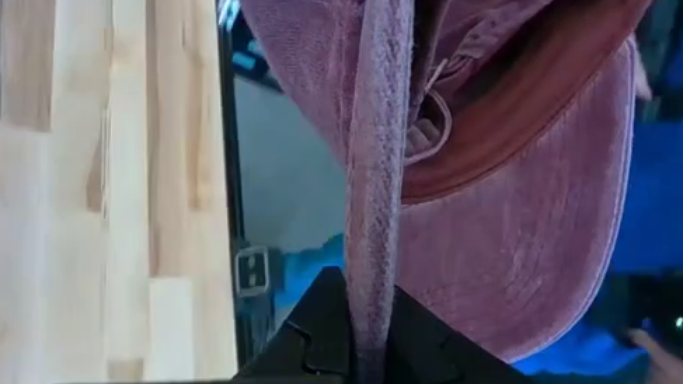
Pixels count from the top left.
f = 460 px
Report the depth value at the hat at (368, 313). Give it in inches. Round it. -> Estimated at 3 inches.
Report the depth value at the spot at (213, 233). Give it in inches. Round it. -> Estimated at 19 inches.
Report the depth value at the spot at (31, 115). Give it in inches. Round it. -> Estimated at 15 inches.
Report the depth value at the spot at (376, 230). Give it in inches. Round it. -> Estimated at 3 inches.
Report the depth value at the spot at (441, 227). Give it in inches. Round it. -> Estimated at 7 inches.
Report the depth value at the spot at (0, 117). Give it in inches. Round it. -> Estimated at 14 inches.
